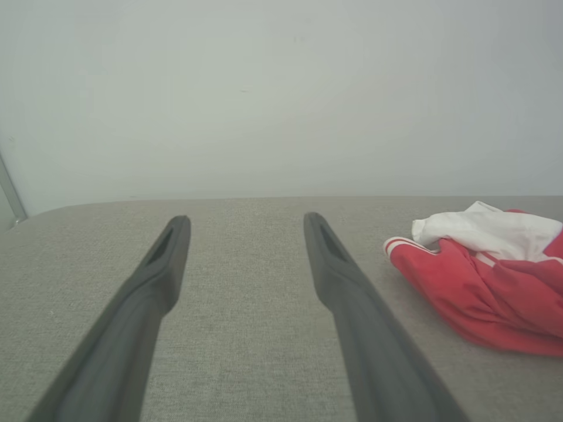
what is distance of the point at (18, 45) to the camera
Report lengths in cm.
roughly 49.0 cm
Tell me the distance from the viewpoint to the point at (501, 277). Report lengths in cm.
roughly 22.7 cm
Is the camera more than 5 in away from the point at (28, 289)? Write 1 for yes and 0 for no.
1
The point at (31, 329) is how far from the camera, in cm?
roughly 24.0 cm
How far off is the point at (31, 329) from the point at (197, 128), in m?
roughly 0.457 m
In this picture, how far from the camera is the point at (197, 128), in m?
roughly 0.595 m
